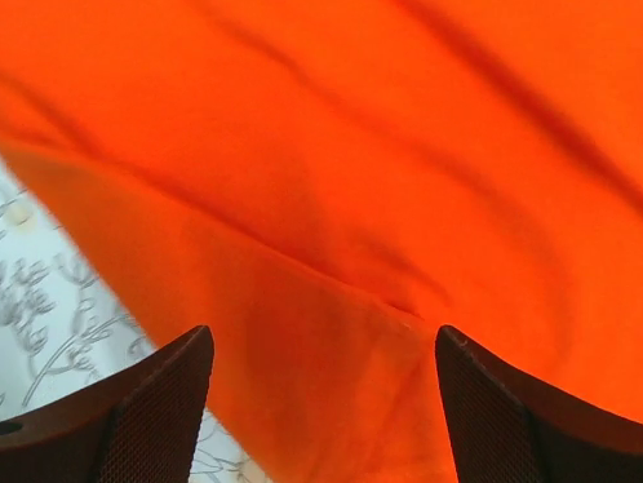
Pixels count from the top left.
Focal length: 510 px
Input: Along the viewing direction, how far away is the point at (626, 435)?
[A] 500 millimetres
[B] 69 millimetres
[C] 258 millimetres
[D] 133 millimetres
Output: B
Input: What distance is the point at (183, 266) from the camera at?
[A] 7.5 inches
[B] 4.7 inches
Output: A
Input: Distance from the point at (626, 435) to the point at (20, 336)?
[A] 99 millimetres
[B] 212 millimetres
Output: B
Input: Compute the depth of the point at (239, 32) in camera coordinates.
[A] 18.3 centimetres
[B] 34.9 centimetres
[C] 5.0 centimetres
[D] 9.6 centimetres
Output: A
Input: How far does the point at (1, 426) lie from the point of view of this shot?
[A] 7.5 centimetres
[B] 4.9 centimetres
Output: A
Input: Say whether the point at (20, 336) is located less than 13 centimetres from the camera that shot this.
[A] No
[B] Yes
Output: A
